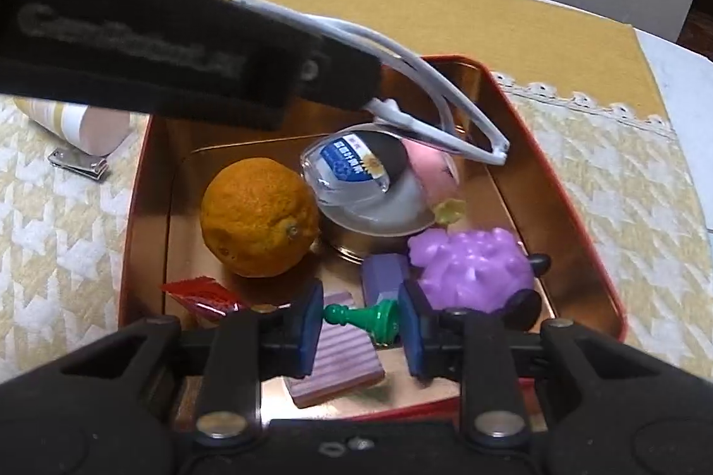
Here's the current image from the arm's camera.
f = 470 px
Would the orange located at 258,208 be narrow enough to fit between fingers spread 3.3 centimetres apart? Return a boolean.
false
Horizontal direction for moving the purple toy located at 472,268 to the orange located at 258,208? (left/right)
left
